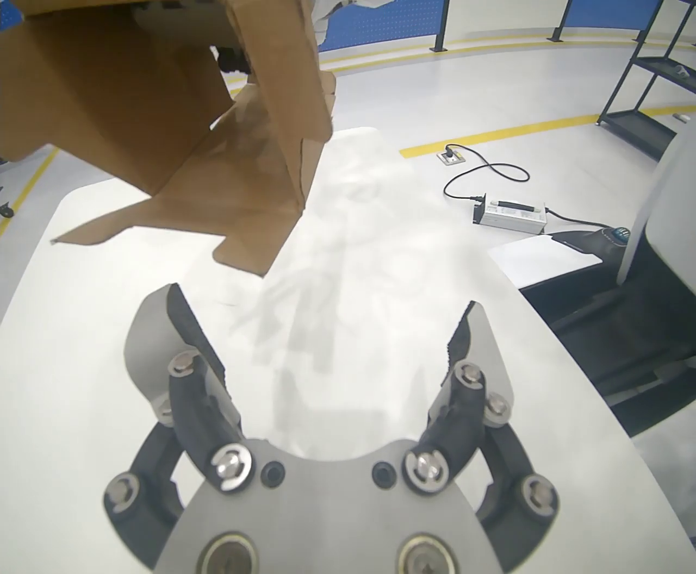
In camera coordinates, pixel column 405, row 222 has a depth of 34 cm.
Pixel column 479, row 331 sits 10 cm from the camera.
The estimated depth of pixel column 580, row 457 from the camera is 18 cm.
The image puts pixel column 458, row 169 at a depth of 138 cm.
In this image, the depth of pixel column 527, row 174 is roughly 131 cm.
